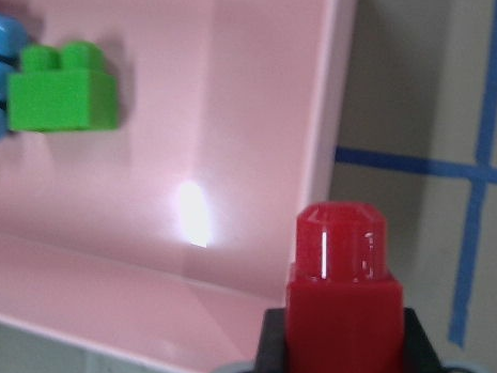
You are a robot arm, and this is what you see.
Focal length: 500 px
> the green block at [64, 97] broader than 10 centimeters
True or false?
false
> distance camera the red block at [340, 314]
roughly 13.4 centimeters
